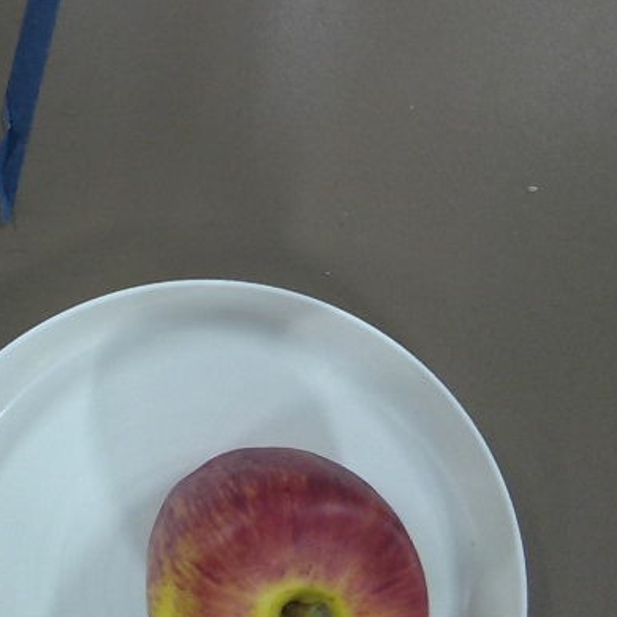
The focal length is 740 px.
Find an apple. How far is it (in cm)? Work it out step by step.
Pixel: (283, 560)
Endpoints: (149, 555), (416, 555)
Size in pixels = 416 - 149 = 267 px
Actual size ≈ 6.5 cm
Depth = focal length · actual size / size in pixels = 740 · 6.5 / 267 = 18.0 cm
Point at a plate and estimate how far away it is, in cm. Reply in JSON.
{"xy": [34, 488], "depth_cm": 22.5}
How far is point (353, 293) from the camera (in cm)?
23.2
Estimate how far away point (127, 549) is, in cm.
22.7
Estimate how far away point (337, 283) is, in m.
0.232
